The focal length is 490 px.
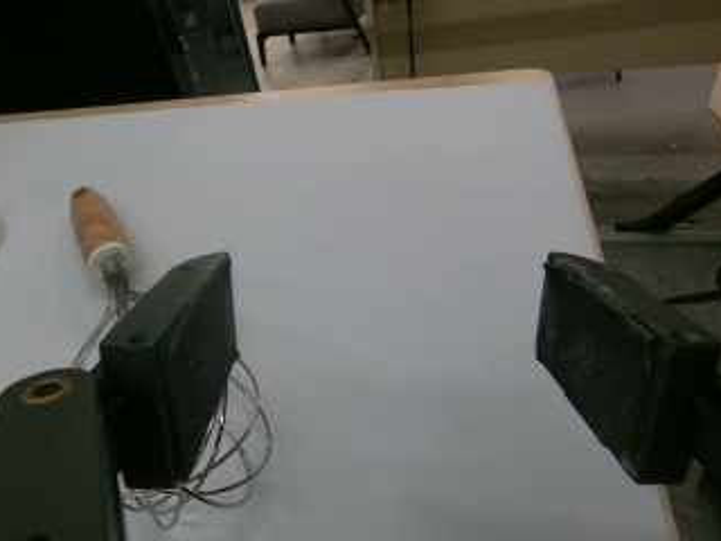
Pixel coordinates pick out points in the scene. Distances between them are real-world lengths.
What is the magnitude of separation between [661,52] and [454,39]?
53.9 centimetres

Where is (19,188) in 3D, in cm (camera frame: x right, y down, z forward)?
(-25.9, -6.2, 36.8)

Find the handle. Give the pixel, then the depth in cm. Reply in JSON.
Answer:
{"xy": [93, 226], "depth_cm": 24.8}

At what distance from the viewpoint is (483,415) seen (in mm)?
150

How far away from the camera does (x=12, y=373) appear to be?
0.655 ft

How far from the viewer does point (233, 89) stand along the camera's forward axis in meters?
2.034

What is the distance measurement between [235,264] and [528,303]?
5.32 inches

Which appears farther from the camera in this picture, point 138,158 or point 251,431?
point 138,158

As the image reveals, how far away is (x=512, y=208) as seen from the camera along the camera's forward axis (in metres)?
0.238

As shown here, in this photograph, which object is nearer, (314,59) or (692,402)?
(692,402)

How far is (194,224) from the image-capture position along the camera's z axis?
0.276 meters

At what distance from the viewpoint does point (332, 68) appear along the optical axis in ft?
10.484

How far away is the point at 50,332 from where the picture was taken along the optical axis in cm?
21.8

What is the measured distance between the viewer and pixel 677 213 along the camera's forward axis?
51.63 inches

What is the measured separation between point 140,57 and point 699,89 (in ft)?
7.194

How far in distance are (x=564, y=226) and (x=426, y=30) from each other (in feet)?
4.573

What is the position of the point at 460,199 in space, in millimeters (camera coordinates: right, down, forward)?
(52, -37, 253)

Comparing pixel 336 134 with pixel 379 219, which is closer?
pixel 379 219
